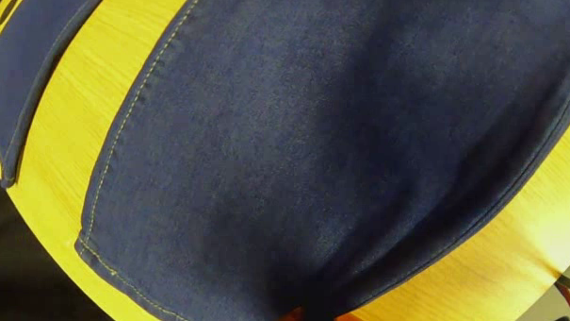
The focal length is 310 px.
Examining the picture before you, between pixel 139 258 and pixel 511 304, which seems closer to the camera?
pixel 511 304

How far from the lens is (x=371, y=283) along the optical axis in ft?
0.347

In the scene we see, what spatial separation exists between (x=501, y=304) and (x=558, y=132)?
88 millimetres

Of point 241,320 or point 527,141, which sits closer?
point 527,141

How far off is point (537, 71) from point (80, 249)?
25.4 centimetres

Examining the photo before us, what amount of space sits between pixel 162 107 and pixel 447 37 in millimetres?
124

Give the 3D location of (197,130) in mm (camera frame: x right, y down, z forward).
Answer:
(-37, -15, 124)

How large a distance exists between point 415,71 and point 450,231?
0.070 m

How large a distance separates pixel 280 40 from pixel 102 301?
19.1 cm

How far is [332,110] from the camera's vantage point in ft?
0.363

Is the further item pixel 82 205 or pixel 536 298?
pixel 82 205

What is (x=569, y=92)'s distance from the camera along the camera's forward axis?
0.080m

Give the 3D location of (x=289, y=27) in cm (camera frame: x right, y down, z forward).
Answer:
(0.0, -6.2, 11.3)

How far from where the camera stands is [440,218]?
100mm

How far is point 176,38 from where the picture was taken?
0.413 ft

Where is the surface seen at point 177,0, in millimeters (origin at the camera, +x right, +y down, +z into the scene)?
(-57, -92, 126)

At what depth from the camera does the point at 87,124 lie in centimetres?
14.3

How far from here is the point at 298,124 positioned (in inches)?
4.47

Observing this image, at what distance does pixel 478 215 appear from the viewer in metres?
0.093

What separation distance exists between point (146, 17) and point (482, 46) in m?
0.159

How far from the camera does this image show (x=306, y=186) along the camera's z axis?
0.113m
